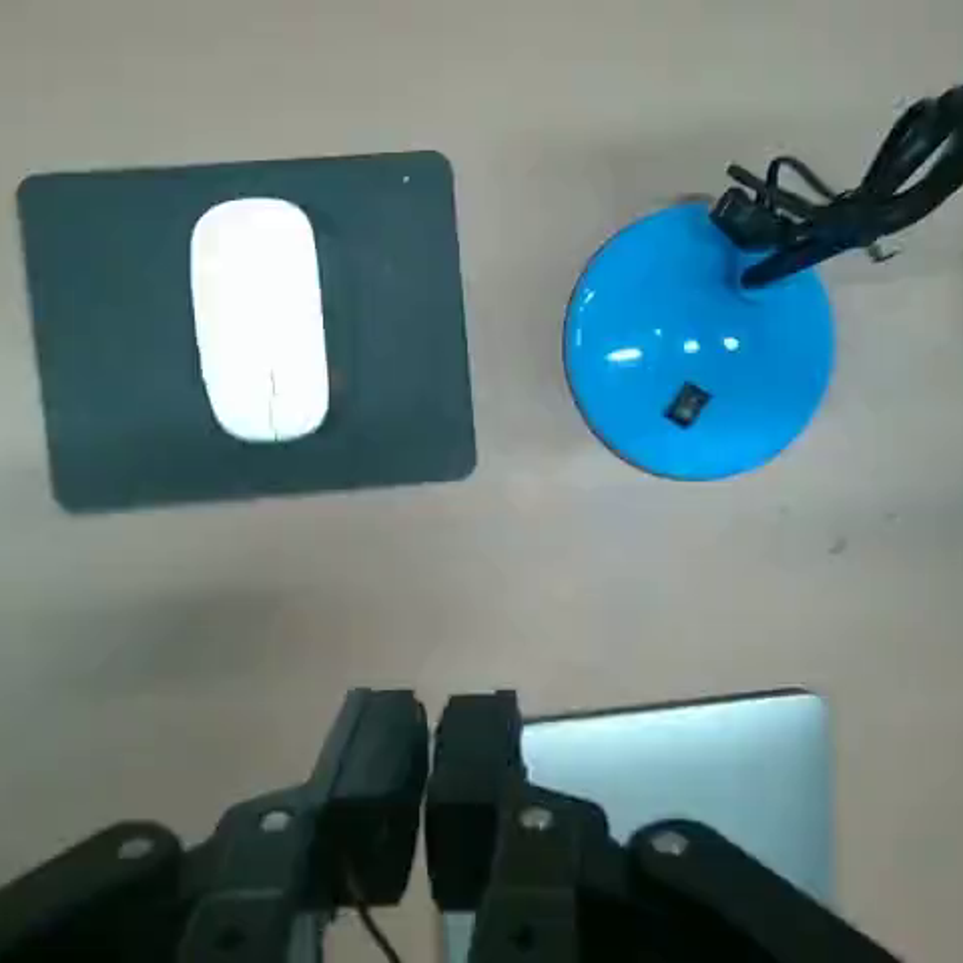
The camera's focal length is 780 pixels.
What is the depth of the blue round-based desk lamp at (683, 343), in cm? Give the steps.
True span ≈ 13.7 cm
Edge pixels: (581, 280), (807, 421)
Span in the image = sqrt((807 - 581)^2 + (421 - 280)^2) = 266 px
Distance = focal length * true span / span in the image = 780 * 13.7 / 266 = 40.2 cm
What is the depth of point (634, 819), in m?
0.412
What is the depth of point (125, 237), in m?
0.369
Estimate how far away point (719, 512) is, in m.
0.407
